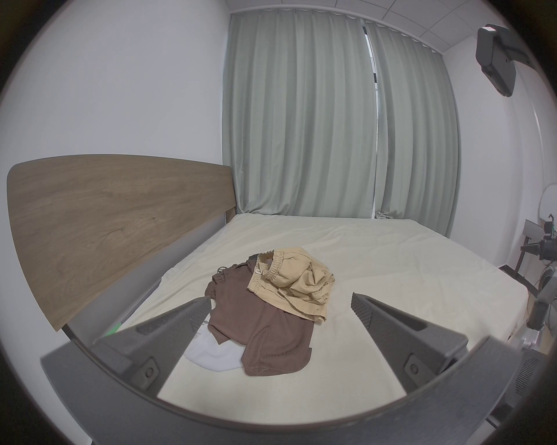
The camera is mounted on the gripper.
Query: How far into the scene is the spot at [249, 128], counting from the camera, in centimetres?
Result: approx. 123.6 centimetres
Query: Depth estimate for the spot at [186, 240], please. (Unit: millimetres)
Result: approx. 756 millimetres
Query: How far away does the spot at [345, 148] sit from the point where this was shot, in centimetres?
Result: approx. 127.6 centimetres
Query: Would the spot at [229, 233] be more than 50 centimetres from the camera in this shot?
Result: yes
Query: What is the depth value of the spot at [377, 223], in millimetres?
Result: approx. 1266 millimetres
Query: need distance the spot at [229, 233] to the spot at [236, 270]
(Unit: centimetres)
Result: approx. 51.4 centimetres
